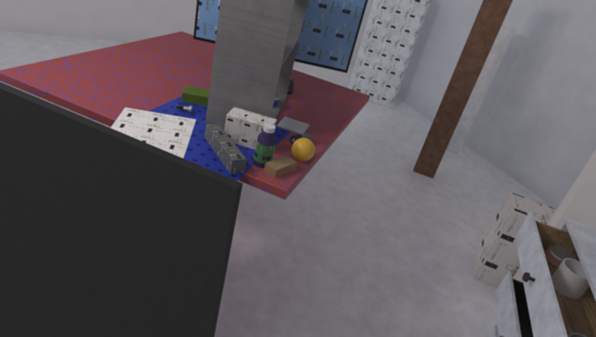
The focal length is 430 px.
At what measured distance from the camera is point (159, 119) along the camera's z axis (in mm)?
1272

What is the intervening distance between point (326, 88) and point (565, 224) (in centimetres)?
102.0

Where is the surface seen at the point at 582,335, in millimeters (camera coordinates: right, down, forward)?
(660, 388, 993)

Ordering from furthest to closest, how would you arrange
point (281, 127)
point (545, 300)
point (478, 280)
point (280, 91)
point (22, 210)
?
1. point (478, 280)
2. point (280, 91)
3. point (281, 127)
4. point (545, 300)
5. point (22, 210)

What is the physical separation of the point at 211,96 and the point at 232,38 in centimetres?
18.5

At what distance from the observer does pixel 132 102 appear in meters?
1.329

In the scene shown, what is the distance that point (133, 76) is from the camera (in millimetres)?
1500

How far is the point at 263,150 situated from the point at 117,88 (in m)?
0.595

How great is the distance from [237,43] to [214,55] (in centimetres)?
7.6

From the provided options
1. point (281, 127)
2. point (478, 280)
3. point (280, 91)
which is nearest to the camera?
point (281, 127)

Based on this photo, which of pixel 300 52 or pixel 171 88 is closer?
pixel 171 88

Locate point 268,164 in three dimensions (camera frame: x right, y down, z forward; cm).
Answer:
(-7.9, -1.0, 113.2)

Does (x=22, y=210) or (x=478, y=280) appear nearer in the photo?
(x=22, y=210)

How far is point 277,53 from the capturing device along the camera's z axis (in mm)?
1177

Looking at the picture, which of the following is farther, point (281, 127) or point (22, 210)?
point (281, 127)

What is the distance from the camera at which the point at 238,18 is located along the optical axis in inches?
45.19

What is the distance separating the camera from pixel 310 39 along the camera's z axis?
1658 mm

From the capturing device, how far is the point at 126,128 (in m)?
1.180

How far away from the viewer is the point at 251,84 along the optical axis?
123.0 cm

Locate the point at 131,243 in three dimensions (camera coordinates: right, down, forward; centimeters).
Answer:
(-33.2, 14.9, 85.5)

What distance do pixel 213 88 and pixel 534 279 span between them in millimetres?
1047

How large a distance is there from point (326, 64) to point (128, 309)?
1.156 m

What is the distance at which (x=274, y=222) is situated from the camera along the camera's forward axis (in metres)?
2.058
